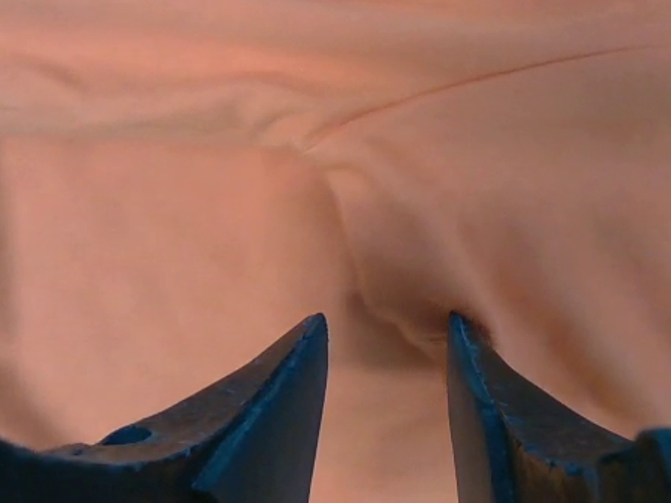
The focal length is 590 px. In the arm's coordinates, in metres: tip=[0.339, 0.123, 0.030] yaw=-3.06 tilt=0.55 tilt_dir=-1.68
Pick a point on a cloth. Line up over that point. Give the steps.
Cloth: at (575, 126)
Where the gripper would land: (380, 304)
Offset right in the picture ≈ 0.054 m
Offset up in the picture ≈ 0.049 m
Picture right, in the arm's axes = (cos(yaw), sin(yaw)) = (cos(-3.06), sin(-3.06)) = (-0.997, -0.082)
Picture up, in the arm's axes = (-sin(yaw), cos(yaw)) = (0.082, -0.997)
Move = offset right × picture right + offset up × picture up = 0.054 × (-0.997, -0.082) + 0.049 × (0.082, -0.997) = (-0.050, -0.053) m
New position = tip + move = (0.339, 0.123) + (-0.050, -0.053) = (0.289, 0.070) m
Distance to move = √((-0.050)² + (-0.053)²) = 0.073 m
Lined up before the move (within 0.02 m)? 0.073 ≥ 0.02, so no
